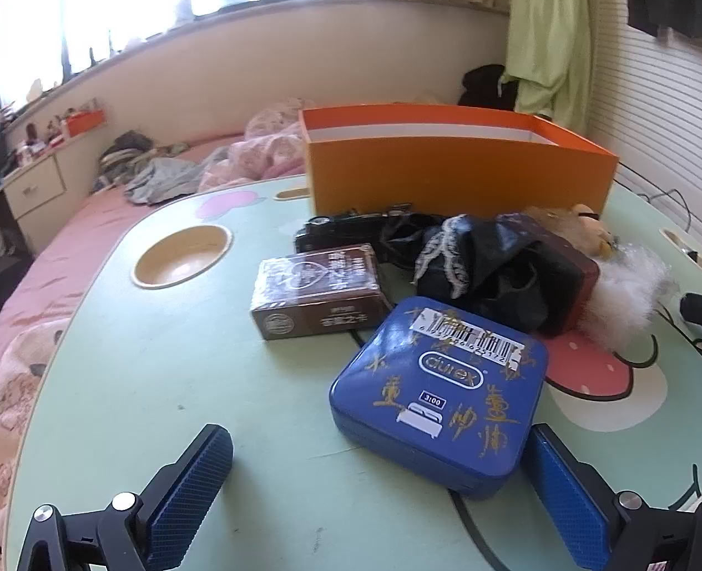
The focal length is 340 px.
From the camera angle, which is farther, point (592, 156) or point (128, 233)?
point (128, 233)

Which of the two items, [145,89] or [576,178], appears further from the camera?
[145,89]

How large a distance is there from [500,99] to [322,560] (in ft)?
4.286

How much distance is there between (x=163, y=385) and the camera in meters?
0.133

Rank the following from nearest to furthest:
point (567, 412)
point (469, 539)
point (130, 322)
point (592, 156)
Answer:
point (469, 539) < point (567, 412) < point (130, 322) < point (592, 156)

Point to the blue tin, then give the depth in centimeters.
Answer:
[441,394], 9.9 centimeters

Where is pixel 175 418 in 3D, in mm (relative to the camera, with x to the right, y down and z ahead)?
(-73, 51, 119)

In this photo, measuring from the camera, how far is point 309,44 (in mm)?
1132

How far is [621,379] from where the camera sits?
0.385 feet

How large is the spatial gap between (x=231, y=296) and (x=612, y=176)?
0.946ft

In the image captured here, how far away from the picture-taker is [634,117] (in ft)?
2.081

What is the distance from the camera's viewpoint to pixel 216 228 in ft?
0.809

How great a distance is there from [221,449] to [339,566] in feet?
0.174

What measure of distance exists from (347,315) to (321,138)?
0.198 metres

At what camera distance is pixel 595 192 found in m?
0.213

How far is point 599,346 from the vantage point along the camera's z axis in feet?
0.439

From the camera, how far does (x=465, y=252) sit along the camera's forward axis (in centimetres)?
12.8

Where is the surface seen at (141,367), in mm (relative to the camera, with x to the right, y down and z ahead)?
(-104, 36, 141)
